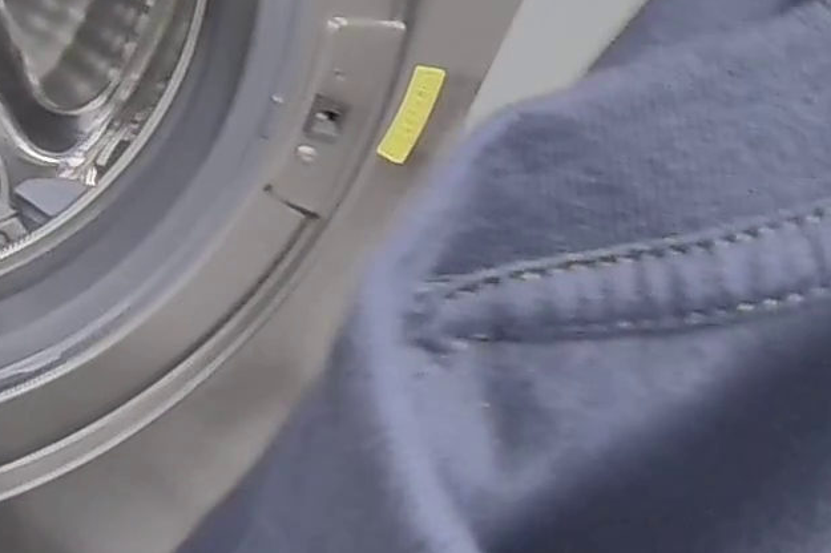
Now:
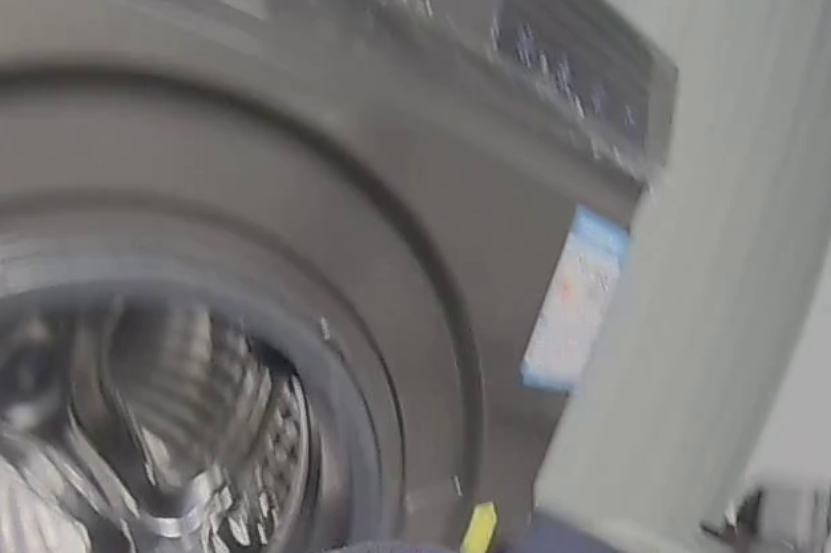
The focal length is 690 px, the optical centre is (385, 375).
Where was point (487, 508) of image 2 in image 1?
[431, 75]
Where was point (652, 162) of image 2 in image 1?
out of view
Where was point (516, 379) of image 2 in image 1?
out of view
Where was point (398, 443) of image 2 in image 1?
out of view
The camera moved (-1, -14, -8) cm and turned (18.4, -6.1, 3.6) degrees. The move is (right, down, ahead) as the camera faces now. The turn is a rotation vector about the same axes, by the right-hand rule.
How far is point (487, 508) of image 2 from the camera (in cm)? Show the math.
Same point in image 1: (431, 75)
Lens distortion: too large to triangulate
Depth by eye ≈ 45.1 cm
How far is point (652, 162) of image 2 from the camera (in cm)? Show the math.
Same point in image 1: out of view, so can't triangulate
Depth by eye ≈ 41.3 cm
